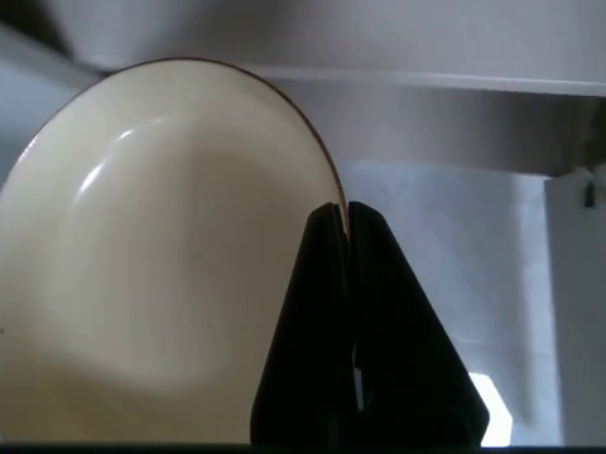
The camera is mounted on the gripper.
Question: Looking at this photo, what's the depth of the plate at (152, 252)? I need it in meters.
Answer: The plate at (152, 252) sits about 0.157 meters away.

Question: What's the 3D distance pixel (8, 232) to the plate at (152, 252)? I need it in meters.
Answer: It comes to 0.049 meters.

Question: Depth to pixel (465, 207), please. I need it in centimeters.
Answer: Somewhere near 58.4 centimeters.

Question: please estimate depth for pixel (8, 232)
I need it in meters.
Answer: About 0.149 meters.

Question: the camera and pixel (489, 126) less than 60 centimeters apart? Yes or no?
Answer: Yes

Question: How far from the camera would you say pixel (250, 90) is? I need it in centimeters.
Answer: The depth is 13.6 centimeters.

